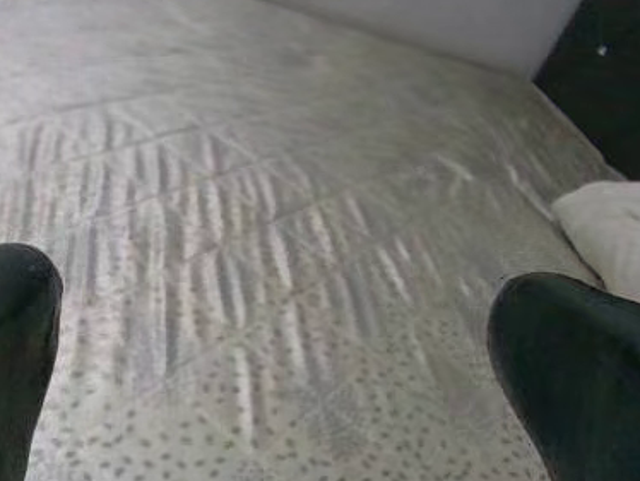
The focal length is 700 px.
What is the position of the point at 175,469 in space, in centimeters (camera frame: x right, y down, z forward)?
(-10.5, 16.8, 50.0)

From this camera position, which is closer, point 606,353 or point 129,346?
point 606,353

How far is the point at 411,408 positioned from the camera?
0.657 m

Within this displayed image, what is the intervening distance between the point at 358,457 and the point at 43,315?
526mm

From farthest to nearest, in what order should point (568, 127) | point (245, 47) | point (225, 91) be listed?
point (568, 127), point (245, 47), point (225, 91)

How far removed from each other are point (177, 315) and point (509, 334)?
1.794 feet

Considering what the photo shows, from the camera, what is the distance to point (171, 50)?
1101mm

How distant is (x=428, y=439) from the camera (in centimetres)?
63.4

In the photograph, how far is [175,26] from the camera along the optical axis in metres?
1.189

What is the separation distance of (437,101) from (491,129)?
0.385 feet

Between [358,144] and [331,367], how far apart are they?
20.23 inches

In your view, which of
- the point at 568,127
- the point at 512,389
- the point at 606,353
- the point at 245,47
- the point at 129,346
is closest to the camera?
the point at 606,353

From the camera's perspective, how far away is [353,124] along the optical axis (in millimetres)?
1148

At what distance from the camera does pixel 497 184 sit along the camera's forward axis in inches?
46.95

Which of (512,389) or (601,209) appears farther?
(601,209)

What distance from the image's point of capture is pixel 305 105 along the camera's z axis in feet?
3.726

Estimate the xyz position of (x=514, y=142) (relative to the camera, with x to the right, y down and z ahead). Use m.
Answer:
(0.368, -0.185, 1.391)

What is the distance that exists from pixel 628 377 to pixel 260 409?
0.522 metres

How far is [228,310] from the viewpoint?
65.9cm

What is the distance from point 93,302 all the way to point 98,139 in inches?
10.96

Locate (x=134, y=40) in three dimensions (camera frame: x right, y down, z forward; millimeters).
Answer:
(-289, -313, 1072)

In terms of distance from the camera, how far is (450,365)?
0.735 meters

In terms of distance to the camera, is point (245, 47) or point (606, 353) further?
point (245, 47)
